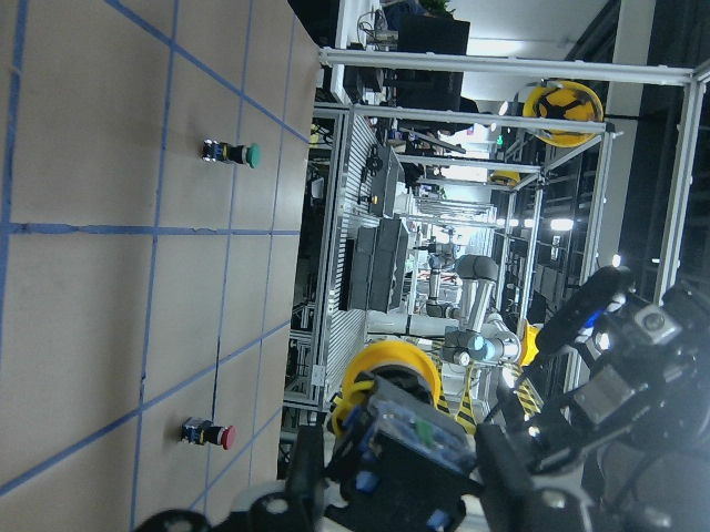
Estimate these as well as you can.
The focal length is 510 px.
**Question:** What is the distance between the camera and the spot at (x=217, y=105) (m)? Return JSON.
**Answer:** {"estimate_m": 0.881}

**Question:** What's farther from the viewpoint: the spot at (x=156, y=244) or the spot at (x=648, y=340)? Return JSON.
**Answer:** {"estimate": "spot at (x=156, y=244)"}

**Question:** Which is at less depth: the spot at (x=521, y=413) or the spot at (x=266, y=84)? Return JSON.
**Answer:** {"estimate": "spot at (x=521, y=413)"}

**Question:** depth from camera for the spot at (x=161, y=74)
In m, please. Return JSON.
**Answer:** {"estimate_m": 0.703}

